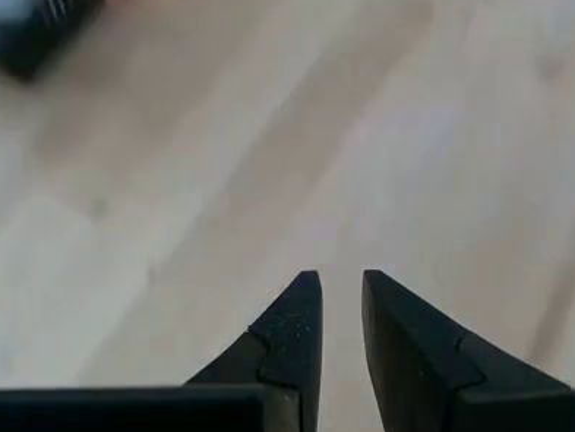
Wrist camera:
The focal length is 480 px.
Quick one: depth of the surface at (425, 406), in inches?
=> 2.7 inches.
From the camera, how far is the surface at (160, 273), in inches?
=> 10.2 inches.
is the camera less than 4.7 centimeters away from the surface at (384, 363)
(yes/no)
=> No.
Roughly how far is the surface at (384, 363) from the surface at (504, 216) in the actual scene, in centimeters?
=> 20.7 centimeters.
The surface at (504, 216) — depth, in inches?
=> 10.4 inches.
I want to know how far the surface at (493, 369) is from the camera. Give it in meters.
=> 0.063 meters.
